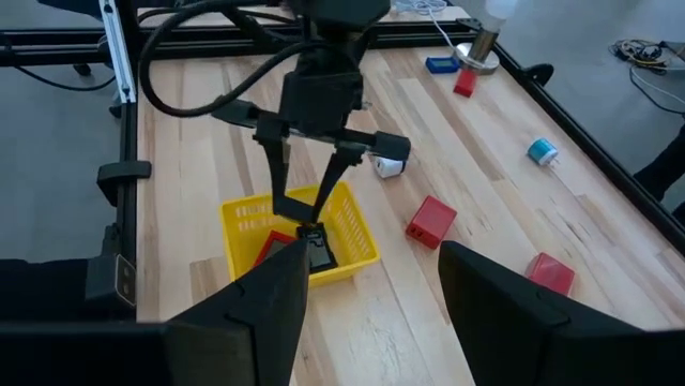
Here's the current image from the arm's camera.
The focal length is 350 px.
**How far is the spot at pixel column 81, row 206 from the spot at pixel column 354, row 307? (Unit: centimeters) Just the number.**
147.9

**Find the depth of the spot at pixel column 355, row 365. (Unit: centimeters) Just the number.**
35.3

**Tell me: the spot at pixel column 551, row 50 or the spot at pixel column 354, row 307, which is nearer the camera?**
spot at pixel column 354, row 307

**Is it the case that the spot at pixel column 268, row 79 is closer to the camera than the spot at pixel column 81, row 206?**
yes

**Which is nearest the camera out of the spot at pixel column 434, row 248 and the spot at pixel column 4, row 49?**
spot at pixel column 434, row 248

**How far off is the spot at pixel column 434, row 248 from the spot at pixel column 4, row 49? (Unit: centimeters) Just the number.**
71.6

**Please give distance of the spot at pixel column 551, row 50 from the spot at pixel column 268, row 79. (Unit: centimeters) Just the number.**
310.7

